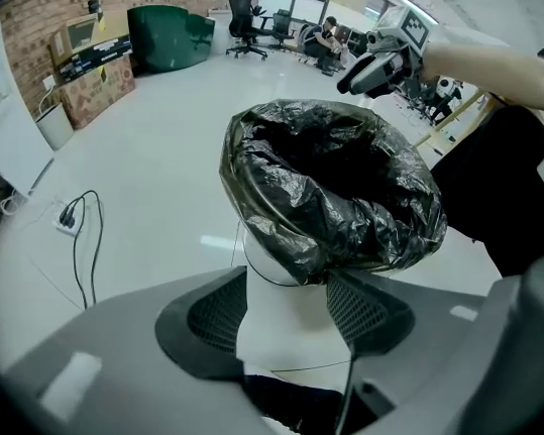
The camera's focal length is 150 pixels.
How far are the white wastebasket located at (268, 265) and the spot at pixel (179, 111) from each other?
35.5 inches
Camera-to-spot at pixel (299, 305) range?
14.1 inches
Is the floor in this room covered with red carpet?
No, the floor is smooth and pale.
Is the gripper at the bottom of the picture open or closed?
It is open.
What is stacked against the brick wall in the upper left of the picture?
It is a stack of boxes.
